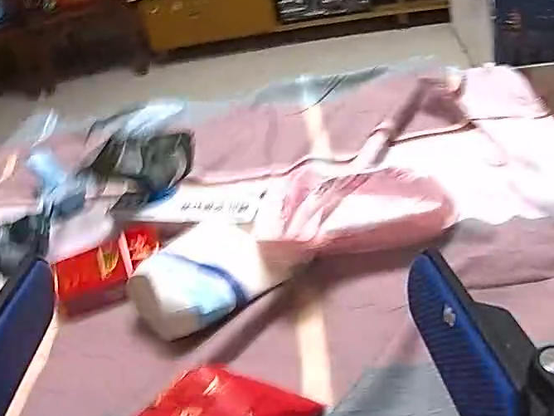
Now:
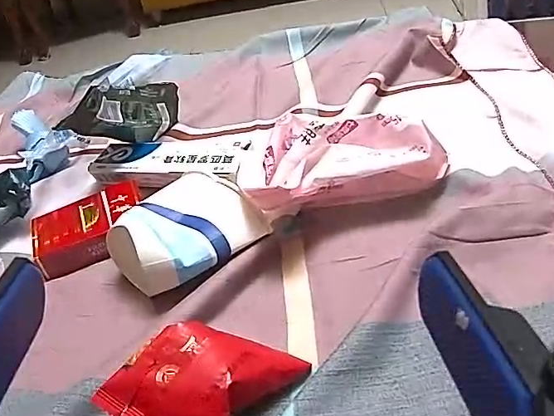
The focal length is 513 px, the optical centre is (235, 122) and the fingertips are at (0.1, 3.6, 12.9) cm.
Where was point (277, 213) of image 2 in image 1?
[292, 262]
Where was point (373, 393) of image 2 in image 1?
out of view
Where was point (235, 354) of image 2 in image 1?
[255, 396]
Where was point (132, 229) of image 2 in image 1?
[153, 277]
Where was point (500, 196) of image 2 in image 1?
[506, 243]
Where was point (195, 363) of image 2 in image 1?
[216, 405]
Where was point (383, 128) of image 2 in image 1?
[394, 180]
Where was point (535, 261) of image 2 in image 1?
[538, 305]
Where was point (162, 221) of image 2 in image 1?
[182, 268]
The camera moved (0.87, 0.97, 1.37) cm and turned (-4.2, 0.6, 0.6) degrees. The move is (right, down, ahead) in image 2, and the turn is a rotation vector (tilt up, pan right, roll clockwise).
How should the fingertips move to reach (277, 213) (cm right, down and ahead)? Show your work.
Match in image 1: (292, 262)
Lens distortion: too large to triangulate
Estimated depth ≈ 32.1 cm
Right of the camera = (x − centre x) × depth / focal length = (277 − 235) × 32.1 / 513 = 2.6 cm
Down from the camera = (y − centre y) × depth / focal length = (213 − 122) × 32.1 / 513 = 5.7 cm
Offset = (right, down, depth) − fingertips = (2.6, 5.7, 32.1) − (0.1, 3.6, 12.9) = (2.5, 2.1, 19.2) cm
Would closing now pinch that exact spot? no
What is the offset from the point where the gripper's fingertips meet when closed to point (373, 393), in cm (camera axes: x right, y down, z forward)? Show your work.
Match in image 1: out of view, so can't triangulate
Estimated depth ≈ 21.3 cm
Right of the camera ≈ 6.6 cm
Down from the camera ≈ 12.9 cm
Offset = (right, down, depth) − fingertips = (6.6, 12.9, 21.3) − (0.1, 3.6, 12.9) = (6.5, 9.3, 8.4) cm
Would closing now pinch that exact spot? no
